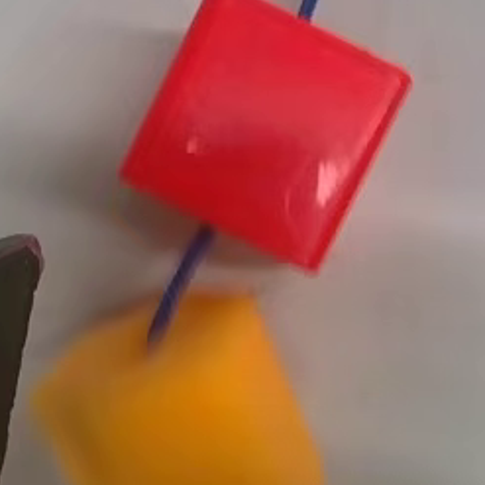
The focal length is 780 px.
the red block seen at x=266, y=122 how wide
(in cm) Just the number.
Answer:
2.7
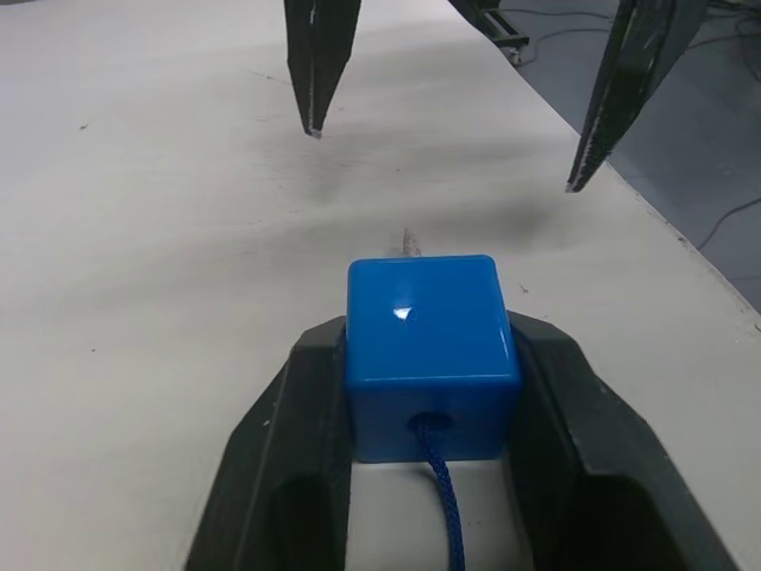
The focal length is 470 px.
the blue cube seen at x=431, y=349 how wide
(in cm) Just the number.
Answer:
2.7
